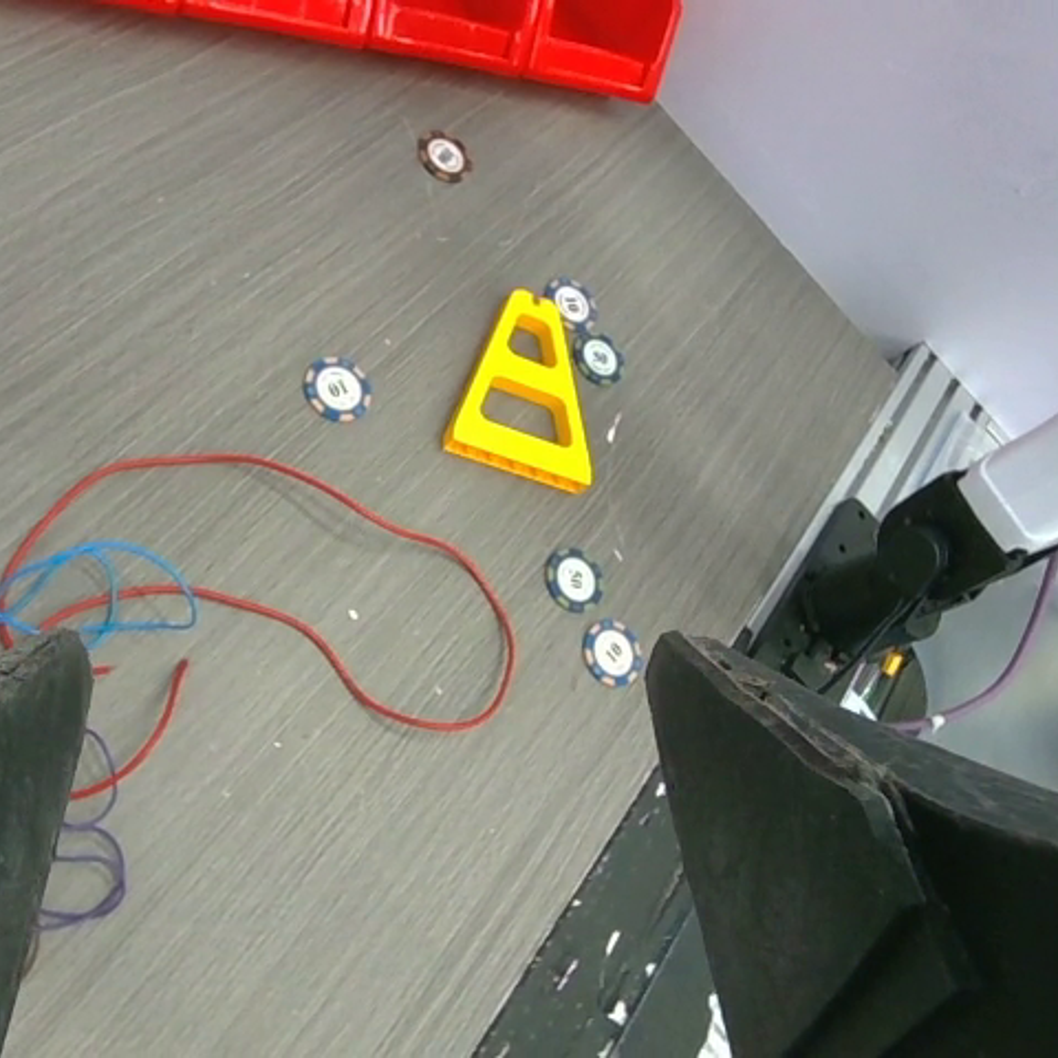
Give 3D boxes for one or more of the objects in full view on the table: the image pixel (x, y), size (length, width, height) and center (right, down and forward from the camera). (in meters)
- yellow plastic triangle: [565, 463]; [0.124, 0.092, 0.016]; [-0.004, -0.089, 0.606] m

